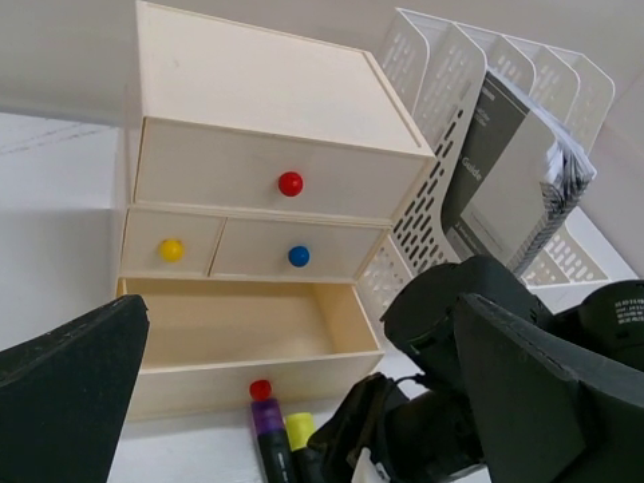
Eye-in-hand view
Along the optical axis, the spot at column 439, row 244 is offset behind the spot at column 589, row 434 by 55.9 cm.
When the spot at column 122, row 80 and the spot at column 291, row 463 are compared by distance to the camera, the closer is the spot at column 291, row 463.
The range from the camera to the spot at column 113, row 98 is 69.2 cm.
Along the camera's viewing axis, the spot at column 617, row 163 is 95.6 cm out.
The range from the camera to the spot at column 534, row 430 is 9.6 cm.
